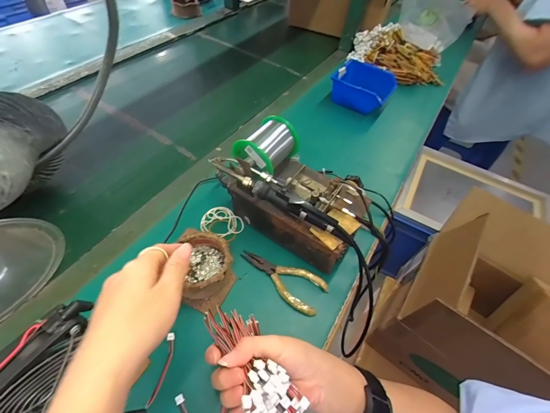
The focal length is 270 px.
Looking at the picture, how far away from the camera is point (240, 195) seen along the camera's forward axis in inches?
15.76

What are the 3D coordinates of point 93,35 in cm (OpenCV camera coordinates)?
(-50.7, -47.7, 76.4)

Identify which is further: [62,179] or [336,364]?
[62,179]

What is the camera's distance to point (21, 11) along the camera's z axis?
70.05 inches

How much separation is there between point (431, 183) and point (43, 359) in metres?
1.263

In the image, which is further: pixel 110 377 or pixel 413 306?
pixel 413 306

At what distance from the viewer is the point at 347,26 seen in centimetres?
81.3

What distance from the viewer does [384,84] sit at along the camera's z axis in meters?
0.679

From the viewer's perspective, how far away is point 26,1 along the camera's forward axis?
1.779 metres

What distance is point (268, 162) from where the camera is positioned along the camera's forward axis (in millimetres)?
361

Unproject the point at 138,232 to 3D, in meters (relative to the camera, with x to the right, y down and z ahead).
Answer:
(-0.209, 0.039, 0.421)

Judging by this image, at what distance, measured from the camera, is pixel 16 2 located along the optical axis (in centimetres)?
174.5

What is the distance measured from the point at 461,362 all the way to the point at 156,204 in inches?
28.10

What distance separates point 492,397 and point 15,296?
0.552 m

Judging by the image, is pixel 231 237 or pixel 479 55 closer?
pixel 231 237

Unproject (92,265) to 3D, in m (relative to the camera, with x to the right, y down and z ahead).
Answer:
(-0.256, 0.083, 0.383)

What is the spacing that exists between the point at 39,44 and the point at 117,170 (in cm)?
55.1

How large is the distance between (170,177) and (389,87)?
559mm

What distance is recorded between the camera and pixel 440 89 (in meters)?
0.749

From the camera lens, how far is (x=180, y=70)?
0.733 metres

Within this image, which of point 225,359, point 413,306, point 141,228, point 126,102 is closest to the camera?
point 225,359

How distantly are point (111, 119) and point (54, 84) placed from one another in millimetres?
194

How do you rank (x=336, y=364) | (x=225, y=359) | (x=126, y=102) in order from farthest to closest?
(x=126, y=102), (x=336, y=364), (x=225, y=359)
